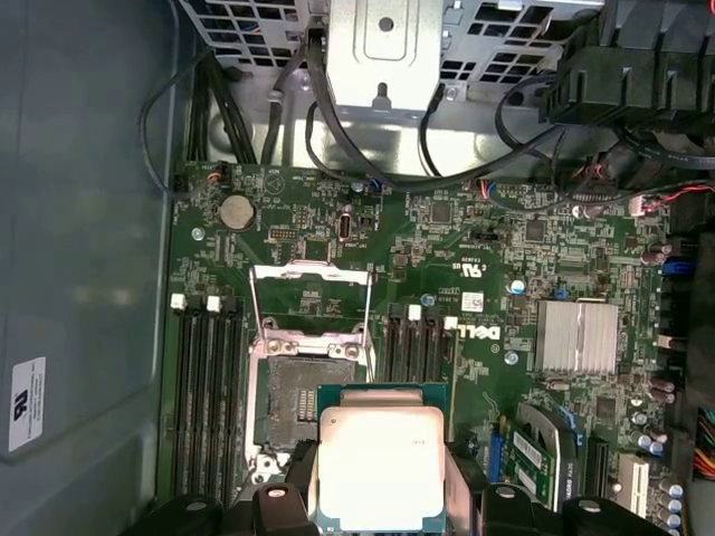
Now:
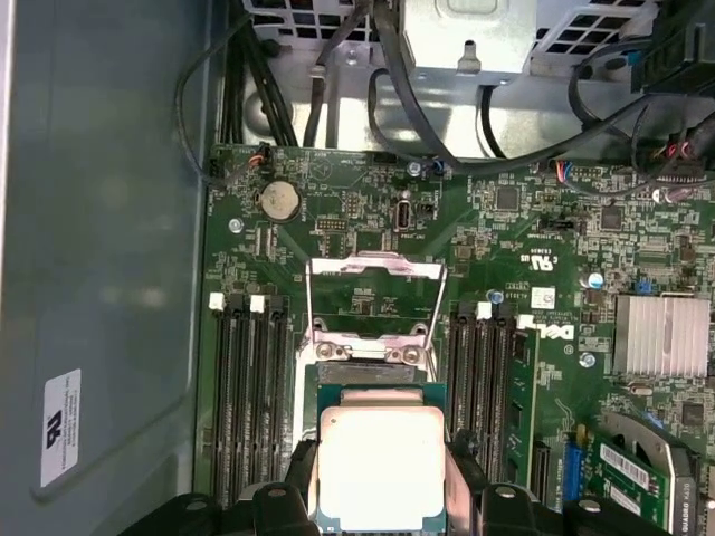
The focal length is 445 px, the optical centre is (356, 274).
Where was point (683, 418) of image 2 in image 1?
[597, 410]
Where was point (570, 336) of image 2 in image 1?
[496, 336]
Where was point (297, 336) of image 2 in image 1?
[251, 333]
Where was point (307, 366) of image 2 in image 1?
[260, 360]
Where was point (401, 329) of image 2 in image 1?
[344, 328]
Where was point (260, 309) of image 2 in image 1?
[216, 309]
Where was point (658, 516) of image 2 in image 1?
[546, 491]
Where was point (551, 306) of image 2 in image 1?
[479, 309]
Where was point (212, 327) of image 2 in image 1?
[175, 324]
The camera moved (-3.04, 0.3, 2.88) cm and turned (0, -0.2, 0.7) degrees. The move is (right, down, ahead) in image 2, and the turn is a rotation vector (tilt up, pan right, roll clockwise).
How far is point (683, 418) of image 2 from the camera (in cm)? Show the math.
Match in image 1: (597, 410)
Lens distortion: small
Corrected for the turn = (597, 410) rotated by (0, 0.2, -0.7) degrees = (601, 407)
Parallax in x = 601 - 683 = -82 px
Pixels from centre = 601 - 356 = 245 px
Depth = (focal length × move right - pixels from centre × move ahead) / parallax = (445 × (-3.04) - 245 × 2.88) / (-82) = (-1352.8 - 705.6) / (-82) = -2058.4 / (-82) = 25.1 cm
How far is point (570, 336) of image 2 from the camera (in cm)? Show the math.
Match in image 1: (496, 336)
Lens distortion: small
Corrected for the turn = (496, 336) rotated by (0, 0.2, -0.7) degrees = (498, 334)
Parallax in x = 498 - 570 = -72 px
Pixels from centre = 498 - 356 = 142 px
Depth = (focal length × move right - pixels from centre × move ahead) / parallax = (445 × (-3.04) - 142 × 2.88) / (-72) = (-1352.8 - 408.96) / (-72) = -1761.76 / (-72) = 24.5 cm
